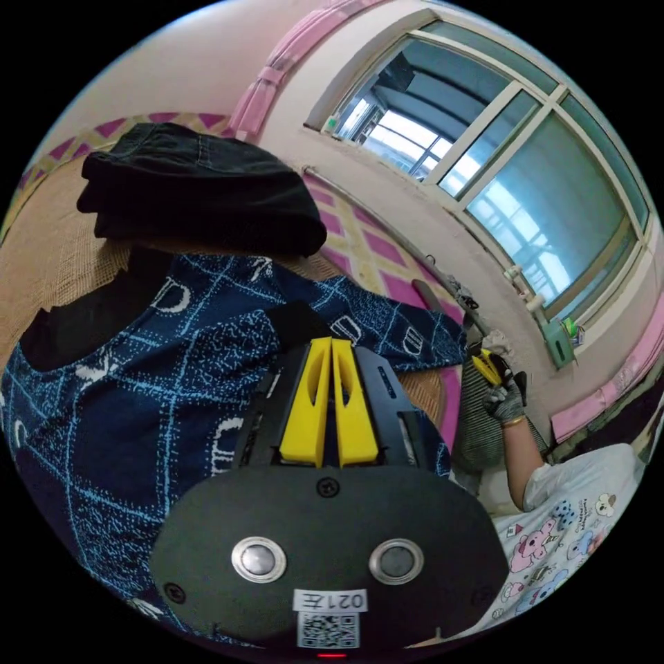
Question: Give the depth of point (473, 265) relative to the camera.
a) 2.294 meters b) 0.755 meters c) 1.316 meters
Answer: b)

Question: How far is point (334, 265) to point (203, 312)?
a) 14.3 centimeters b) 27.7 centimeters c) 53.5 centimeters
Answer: b)

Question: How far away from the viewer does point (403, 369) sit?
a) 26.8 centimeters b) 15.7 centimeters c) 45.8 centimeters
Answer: a)

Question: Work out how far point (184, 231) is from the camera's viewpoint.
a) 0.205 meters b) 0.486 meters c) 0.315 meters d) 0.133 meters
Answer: a)

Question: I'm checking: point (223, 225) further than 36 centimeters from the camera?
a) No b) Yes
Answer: a)

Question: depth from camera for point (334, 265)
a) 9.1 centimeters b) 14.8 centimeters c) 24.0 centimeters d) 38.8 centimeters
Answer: d)

